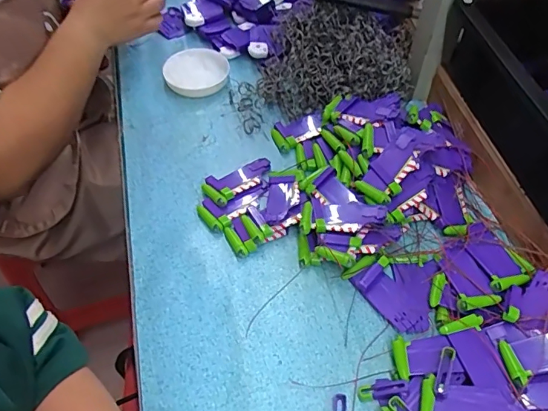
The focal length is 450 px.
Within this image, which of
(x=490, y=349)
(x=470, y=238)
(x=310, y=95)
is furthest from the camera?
(x=310, y=95)

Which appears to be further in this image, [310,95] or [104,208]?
[104,208]

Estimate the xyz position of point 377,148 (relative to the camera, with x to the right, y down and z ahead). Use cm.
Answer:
(11.7, -6.2, 50.7)

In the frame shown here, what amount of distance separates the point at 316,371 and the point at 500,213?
10.66 inches

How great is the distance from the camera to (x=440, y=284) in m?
0.44

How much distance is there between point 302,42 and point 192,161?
220mm

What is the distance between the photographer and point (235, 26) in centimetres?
73.8

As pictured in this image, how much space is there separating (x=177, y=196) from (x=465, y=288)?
1.125 feet

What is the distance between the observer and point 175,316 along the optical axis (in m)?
0.45

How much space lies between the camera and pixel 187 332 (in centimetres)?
44.3

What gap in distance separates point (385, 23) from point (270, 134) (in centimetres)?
22.6

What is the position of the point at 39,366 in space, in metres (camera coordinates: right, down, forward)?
(-0.181, 0.126, 0.346)

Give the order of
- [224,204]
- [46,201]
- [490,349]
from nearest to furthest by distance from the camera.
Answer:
[490,349], [224,204], [46,201]

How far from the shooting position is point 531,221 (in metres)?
0.46

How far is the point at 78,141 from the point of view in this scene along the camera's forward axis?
73.3 centimetres

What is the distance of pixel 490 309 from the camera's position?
0.42 metres

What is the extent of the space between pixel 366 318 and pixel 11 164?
457 millimetres

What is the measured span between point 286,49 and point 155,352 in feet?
1.45

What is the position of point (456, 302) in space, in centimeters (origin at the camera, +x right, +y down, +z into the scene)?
(18.3, 9.8, 43.1)

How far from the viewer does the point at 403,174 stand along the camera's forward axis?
0.49 m

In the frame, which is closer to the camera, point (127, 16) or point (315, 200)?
point (315, 200)

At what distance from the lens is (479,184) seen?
526 millimetres

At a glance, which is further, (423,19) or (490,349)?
(423,19)
